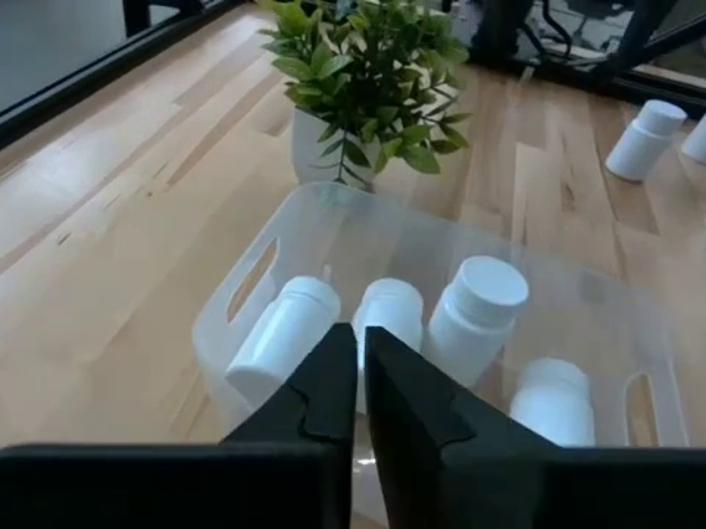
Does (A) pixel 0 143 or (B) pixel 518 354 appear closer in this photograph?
(B) pixel 518 354

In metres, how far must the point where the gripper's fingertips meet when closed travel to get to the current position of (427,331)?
0.17

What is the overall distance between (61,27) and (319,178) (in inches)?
113.77

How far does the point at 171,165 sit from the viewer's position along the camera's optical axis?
1.271ft

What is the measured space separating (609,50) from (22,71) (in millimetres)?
2442

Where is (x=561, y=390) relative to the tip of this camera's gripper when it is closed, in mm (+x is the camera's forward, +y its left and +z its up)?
(135, -101, -43)

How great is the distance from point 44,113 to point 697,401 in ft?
1.78

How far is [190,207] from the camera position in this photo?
35.5cm

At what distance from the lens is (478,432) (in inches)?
2.45

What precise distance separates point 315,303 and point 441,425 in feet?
0.65

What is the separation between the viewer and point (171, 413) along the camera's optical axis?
242mm

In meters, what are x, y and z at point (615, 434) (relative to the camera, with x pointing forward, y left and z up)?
(0.285, -0.152, -0.099)

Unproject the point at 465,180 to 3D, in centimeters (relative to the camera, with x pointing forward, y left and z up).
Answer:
(44.9, -10.3, 7.8)

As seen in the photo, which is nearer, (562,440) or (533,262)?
(562,440)

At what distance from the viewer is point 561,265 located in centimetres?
38.6

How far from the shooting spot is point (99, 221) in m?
0.33

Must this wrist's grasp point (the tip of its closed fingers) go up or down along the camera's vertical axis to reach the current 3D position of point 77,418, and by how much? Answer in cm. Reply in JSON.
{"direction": "down", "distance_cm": 5.8}

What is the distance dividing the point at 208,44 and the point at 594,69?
19.62 inches

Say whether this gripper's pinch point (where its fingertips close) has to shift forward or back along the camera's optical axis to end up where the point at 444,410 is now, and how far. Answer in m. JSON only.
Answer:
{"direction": "back", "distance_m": 0.042}

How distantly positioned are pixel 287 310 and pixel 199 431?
0.251 ft

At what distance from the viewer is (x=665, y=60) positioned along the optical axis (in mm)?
714

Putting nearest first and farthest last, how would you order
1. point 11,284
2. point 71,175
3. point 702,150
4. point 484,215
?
point 11,284 < point 71,175 < point 484,215 < point 702,150

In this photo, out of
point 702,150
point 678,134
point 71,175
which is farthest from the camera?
point 678,134

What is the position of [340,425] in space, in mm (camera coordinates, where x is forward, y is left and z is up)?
(63, 2, -21)

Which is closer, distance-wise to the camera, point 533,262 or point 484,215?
point 533,262

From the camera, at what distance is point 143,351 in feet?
0.87

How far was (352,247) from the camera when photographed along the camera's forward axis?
352 millimetres
